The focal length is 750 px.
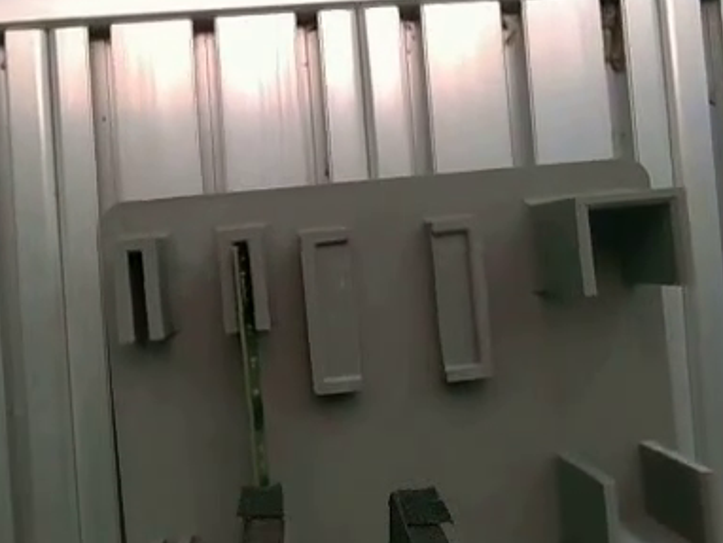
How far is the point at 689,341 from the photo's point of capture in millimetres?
302

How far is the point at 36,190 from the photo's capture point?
27.1 centimetres

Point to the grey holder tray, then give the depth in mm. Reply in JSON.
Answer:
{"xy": [502, 430], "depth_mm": 286}

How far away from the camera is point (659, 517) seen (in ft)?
0.926

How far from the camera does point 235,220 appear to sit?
0.893 ft

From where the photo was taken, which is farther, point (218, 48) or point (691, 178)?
point (691, 178)

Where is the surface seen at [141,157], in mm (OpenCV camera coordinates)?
(-83, -43, 276)

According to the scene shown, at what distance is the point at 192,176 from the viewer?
27.8cm

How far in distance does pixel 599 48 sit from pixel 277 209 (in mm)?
141

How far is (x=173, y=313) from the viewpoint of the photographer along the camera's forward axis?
0.889 ft

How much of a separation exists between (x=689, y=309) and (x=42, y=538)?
0.261 m

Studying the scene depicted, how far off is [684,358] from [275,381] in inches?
6.19

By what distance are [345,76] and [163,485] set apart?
0.167m

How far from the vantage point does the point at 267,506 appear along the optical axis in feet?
0.479

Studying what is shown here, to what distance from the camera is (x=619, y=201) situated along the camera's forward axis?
250 millimetres

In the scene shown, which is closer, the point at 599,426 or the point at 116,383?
the point at 116,383

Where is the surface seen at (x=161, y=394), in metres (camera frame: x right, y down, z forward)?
(-0.073, 0.045, 0.272)
